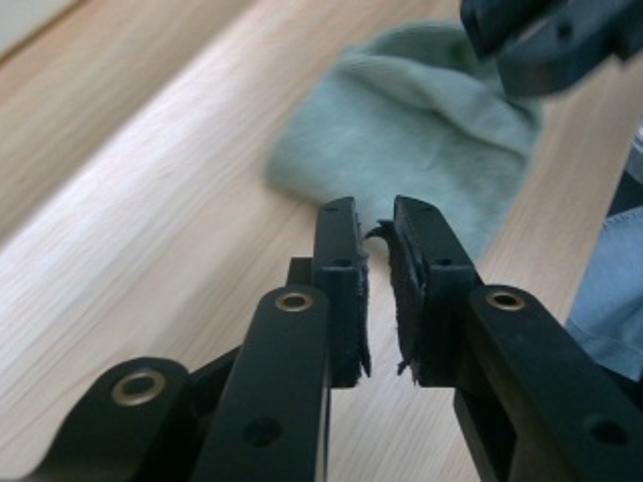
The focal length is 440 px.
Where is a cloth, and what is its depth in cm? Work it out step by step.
Position in the image: (406, 127)
Edge pixels: (317, 87), (525, 167)
Span in the image = sqrt((525 - 317)**2 + (167 - 87)**2) = 223 px
Physical span ~ 9.0 cm
Depth = focal length * physical span / span in the image = 440 * 9.0 / 223 = 17.8 cm
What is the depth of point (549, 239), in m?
0.181
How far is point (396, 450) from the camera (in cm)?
14.0
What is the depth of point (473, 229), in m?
0.168
